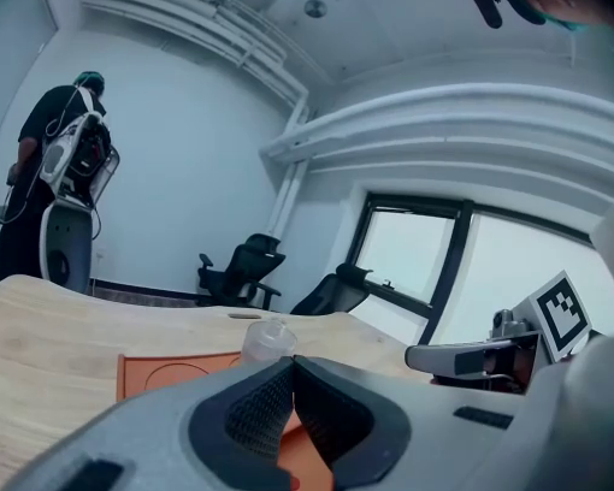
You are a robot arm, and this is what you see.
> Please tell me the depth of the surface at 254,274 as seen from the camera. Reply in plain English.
Looking through the camera, the surface at 254,274 is about 1.54 m away.
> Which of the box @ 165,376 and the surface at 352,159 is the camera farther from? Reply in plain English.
Measured from the camera, the farther of the box @ 165,376 and the surface at 352,159 is the surface at 352,159.
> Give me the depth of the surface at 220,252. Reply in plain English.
The distance from the camera to the surface at 220,252 is 1.98 m.
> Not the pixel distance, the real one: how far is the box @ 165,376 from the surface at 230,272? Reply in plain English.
Straight-line distance, the box @ 165,376 to the surface at 230,272: 1.32 m.
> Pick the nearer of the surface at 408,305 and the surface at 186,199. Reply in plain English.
Between the surface at 408,305 and the surface at 186,199, the one closer to the camera is the surface at 408,305.
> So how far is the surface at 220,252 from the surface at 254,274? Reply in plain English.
As the crow flies, the surface at 220,252 to the surface at 254,274 is 0.73 m.
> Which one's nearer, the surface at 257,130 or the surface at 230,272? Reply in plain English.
In the depth comparison of the surface at 257,130 and the surface at 230,272, the closer one is the surface at 230,272.
